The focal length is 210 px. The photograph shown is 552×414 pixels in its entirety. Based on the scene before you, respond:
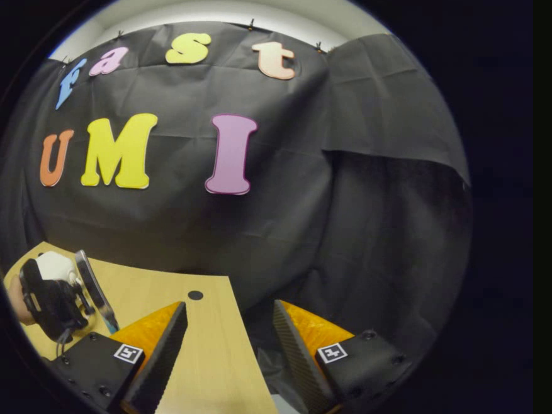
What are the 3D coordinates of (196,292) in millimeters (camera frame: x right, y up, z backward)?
(-275, -346, -643)

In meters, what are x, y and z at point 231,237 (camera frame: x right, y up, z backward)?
(-0.170, -0.134, -0.787)

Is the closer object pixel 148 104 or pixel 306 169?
pixel 148 104

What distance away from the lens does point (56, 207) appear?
477mm

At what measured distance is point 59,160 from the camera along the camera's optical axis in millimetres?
464

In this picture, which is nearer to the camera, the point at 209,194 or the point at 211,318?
the point at 211,318

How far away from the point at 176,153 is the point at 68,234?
60.3 cm

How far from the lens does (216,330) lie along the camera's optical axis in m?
0.484

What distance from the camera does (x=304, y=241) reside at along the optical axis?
2.998 feet

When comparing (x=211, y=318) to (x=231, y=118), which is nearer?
(x=211, y=318)

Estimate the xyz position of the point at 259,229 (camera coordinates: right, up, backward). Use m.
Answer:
(-0.067, -0.103, -0.826)

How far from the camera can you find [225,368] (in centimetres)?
34.2

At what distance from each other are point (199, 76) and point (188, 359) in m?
1.074

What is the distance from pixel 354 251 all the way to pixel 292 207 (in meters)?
0.326

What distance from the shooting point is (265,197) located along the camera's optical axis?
0.813m

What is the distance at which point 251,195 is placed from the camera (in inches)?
31.06

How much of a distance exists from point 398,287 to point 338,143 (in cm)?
66.3

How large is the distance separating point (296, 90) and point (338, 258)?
2.723 feet

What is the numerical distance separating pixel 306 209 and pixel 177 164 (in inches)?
21.53

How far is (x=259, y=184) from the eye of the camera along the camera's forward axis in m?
0.795

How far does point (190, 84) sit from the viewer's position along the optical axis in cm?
62.9
